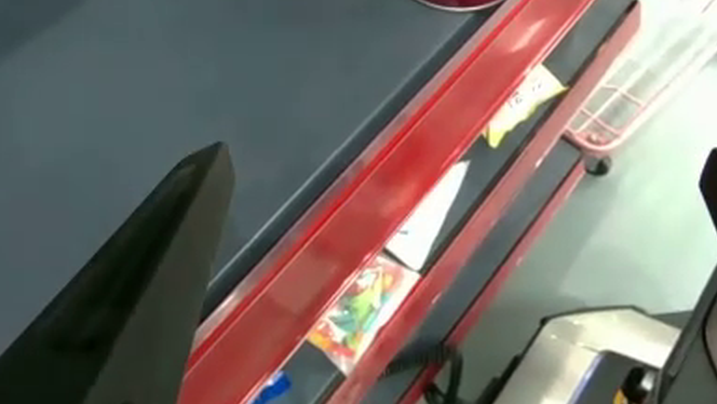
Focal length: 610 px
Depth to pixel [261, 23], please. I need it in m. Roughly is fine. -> ~0.28 metres
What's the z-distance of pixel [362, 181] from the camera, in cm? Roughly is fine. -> ~25 centimetres
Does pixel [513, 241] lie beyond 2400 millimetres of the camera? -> nope
